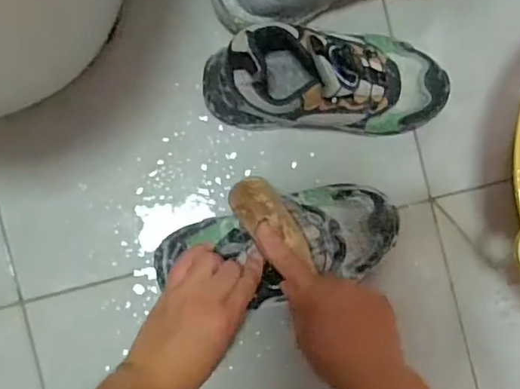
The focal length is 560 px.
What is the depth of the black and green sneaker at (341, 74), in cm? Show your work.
Opposite edges: (203, 72), (449, 86)
Actual size across the line of sight ≈ 22.0 cm
Size in pixels = sqrt((449 - 203)^2 + (86 - 72)^2) = 246 px
Depth = focal length * actual size / size in pixels = 560 * 22.0 / 246 = 50.1 cm
